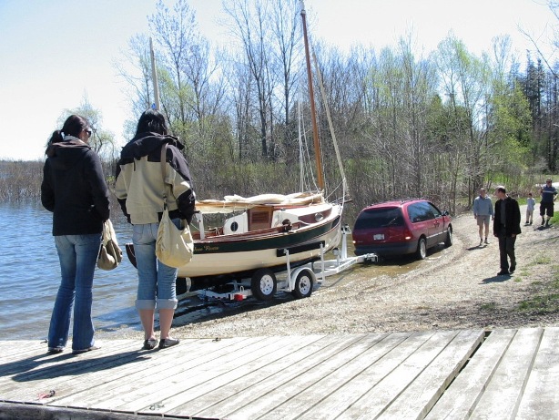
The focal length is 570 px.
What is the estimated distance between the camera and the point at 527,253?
16.6 metres

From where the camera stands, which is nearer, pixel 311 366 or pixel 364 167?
pixel 311 366

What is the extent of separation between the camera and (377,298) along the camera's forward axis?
11680mm

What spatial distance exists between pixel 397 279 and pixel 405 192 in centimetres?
1839

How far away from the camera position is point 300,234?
14461 mm

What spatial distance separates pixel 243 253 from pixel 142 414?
9421 millimetres

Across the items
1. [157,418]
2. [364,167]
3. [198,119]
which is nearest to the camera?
[157,418]

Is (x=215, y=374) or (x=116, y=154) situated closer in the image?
(x=215, y=374)

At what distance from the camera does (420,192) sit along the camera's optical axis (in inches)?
1261

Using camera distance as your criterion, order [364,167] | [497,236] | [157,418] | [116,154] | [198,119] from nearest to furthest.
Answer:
[157,418], [497,236], [364,167], [198,119], [116,154]

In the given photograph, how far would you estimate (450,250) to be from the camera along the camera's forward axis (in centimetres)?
1988

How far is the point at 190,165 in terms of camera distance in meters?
48.3

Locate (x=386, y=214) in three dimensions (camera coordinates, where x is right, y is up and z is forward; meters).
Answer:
(3.34, -0.14, 17.75)

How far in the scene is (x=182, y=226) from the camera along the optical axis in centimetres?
523

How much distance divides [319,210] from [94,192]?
11.6 m

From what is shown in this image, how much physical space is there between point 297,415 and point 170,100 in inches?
1968

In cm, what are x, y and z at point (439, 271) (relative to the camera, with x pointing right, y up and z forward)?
(430, -164, 1530)

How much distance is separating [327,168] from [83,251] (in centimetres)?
3676

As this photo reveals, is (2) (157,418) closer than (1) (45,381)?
Yes

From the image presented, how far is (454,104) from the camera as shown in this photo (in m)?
42.4

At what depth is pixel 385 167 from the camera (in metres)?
34.9

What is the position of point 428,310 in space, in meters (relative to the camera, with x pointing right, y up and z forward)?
(2.43, -1.63, 9.27)

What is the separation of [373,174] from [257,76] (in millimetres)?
24455
